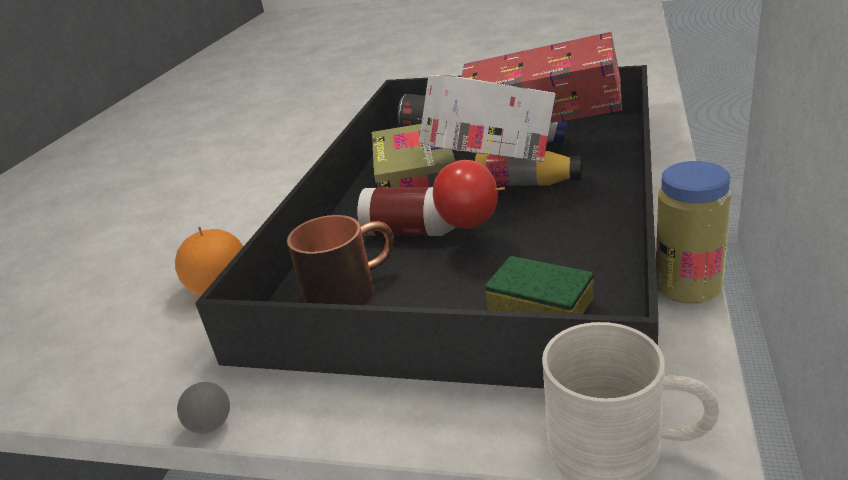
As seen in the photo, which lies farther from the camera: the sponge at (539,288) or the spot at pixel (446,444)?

The sponge at (539,288)

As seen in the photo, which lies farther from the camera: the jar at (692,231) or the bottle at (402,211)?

The bottle

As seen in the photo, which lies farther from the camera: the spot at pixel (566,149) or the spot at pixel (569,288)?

The spot at pixel (566,149)

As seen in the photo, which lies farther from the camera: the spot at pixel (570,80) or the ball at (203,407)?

The spot at pixel (570,80)

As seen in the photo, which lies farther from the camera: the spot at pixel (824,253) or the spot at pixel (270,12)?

The spot at pixel (270,12)

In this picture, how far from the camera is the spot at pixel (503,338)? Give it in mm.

564 mm

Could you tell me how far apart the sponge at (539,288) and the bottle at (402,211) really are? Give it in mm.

213 mm

